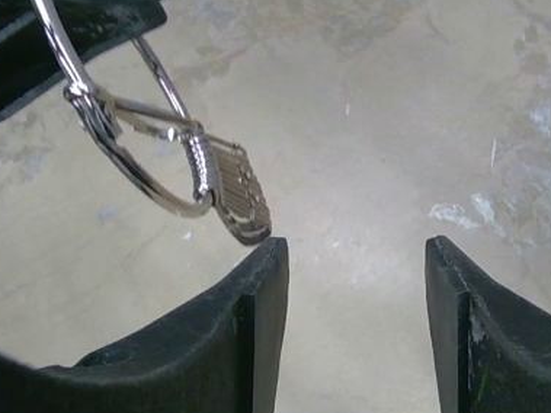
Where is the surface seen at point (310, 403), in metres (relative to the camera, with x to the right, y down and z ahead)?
(0.022, 0.120, 0.353)

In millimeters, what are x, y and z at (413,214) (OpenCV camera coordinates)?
(91, 5, 368)

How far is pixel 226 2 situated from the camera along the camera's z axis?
1.714 feet

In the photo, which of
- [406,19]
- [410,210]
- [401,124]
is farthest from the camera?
[406,19]

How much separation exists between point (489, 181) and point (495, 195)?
11 millimetres

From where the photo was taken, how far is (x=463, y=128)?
0.375m

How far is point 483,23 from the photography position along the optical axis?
39.9 centimetres

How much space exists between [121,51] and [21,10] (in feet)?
1.281

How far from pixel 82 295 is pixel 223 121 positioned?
6.76 inches

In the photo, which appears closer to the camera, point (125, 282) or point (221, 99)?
point (125, 282)

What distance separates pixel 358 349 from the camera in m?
0.351

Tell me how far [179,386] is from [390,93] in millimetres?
374

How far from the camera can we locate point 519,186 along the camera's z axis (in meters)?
0.343

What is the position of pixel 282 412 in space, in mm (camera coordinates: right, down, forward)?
(5, 127, 359)

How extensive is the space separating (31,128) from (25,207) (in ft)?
0.275

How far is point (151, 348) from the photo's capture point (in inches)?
3.18

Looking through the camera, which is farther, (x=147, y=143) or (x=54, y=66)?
(x=147, y=143)

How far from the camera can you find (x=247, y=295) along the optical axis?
0.103 meters

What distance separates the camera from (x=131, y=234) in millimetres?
464

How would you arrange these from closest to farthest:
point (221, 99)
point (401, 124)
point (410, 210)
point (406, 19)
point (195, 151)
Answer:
point (195, 151) < point (410, 210) < point (401, 124) < point (406, 19) < point (221, 99)

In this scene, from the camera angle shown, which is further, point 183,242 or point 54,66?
point 183,242

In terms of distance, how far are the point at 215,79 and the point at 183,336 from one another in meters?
0.425

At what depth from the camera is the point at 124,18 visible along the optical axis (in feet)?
0.612
